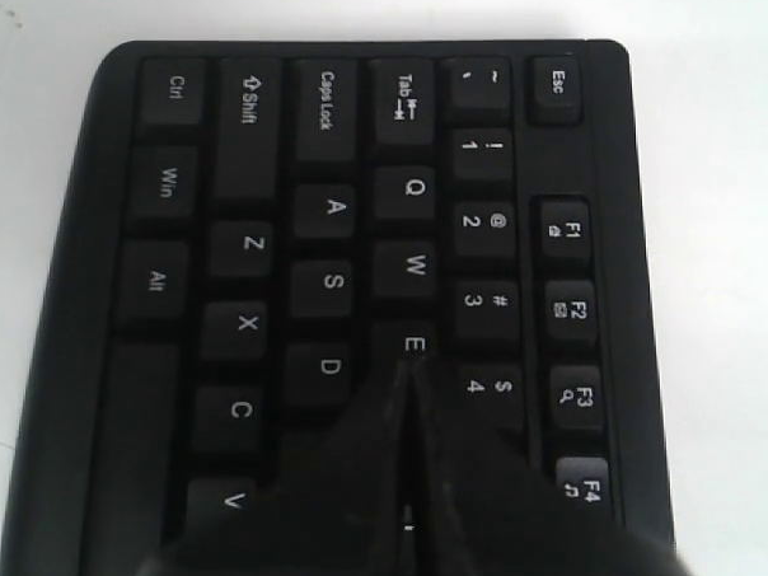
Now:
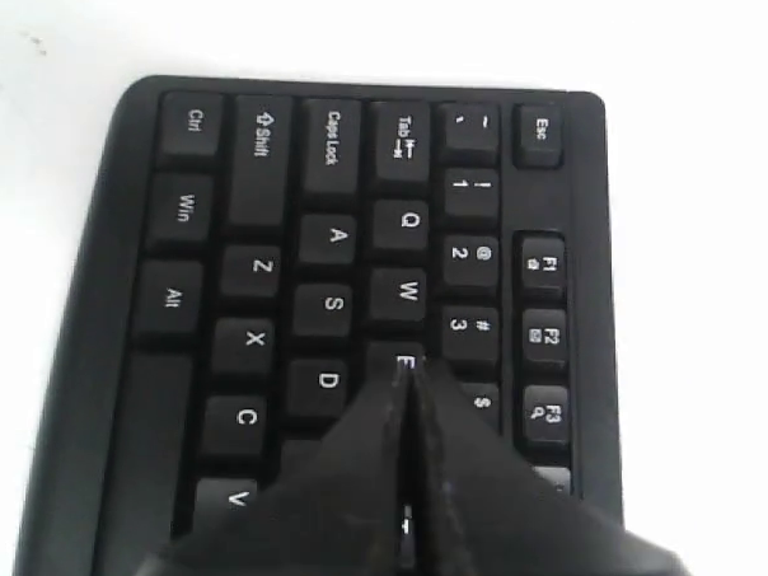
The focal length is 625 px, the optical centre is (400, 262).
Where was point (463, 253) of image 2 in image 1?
[475, 222]
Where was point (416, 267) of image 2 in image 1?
[423, 239]
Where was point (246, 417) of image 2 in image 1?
[240, 410]
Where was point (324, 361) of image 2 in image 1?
[325, 345]
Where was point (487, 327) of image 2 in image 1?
[505, 302]
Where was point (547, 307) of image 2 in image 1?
[572, 278]
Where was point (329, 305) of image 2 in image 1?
[329, 284]
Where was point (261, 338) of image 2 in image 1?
[254, 322]
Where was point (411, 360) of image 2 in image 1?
[421, 342]
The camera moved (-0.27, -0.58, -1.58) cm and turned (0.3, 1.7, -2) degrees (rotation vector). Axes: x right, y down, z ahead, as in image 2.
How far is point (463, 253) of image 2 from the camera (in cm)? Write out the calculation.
Same point in image 1: (475, 222)
Lens distortion: small
With the camera's turn undone = (475, 222) rotated by (-0.3, -1.7, 2) degrees = (458, 228)
Parallax in y = 228 − 253 = -25 px
Pixels from centre = 228 − 262 = -34 px
Depth = (focal length × move down − pixels from centre × move ahead) ÷ parallax = (625 × (-0.58) − (-34) × (-1.58)) ÷ (-25) = (-362.5 − 53.72) ÷ (-25) = -416.22 ÷ (-25) = 16.6 cm
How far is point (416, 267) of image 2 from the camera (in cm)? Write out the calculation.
Same point in image 1: (423, 239)
Lens distortion: small
With the camera's turn undone = (423, 239) rotated by (-0.3, -1.7, 2) degrees = (405, 243)
Parallax in y = 243 − 267 = -24 px
Pixels from centre = 243 − 262 = -19 px
Depth = (focal length × move down − pixels from centre × move ahead) ÷ parallax = (625 × (-0.58) − (-19) × (-1.58)) ÷ (-24) = (-362.5 − 30.02) ÷ (-24) = -392.52 ÷ (-24) = 16.4 cm
